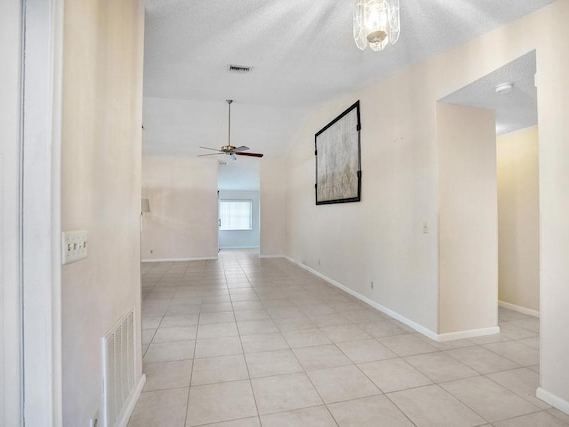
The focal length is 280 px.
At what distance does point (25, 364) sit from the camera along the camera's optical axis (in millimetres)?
941

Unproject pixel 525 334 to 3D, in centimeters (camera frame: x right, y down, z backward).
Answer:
(245, 123, -288)

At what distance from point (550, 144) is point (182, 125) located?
581 cm

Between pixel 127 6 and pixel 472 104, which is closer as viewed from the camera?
pixel 127 6

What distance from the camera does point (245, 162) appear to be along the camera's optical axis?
830 centimetres

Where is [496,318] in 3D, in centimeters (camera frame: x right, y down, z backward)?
(219, 108, -292)

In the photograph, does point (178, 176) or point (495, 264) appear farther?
point (178, 176)

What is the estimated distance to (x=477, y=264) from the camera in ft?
9.41

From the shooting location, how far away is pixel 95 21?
1.31 metres

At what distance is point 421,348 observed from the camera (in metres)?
2.58

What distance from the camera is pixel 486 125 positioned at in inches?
115

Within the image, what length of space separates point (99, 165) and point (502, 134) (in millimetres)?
4617

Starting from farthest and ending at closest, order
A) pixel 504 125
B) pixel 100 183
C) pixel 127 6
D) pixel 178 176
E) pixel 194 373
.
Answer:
pixel 178 176, pixel 504 125, pixel 194 373, pixel 127 6, pixel 100 183

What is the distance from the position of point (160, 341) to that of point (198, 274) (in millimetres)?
3259

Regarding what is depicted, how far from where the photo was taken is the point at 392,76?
3.36m

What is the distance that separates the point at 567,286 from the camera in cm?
174

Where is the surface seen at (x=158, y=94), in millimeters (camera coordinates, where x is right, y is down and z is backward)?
(-1817, -1716, -4111)

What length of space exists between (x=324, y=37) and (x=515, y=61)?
5.04 ft

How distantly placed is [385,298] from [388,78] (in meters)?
2.67

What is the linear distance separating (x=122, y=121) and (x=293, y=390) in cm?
205

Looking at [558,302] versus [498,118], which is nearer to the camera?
[558,302]

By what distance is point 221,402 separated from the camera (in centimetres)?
184

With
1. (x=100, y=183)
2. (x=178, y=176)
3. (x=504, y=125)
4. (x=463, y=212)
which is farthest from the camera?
(x=178, y=176)
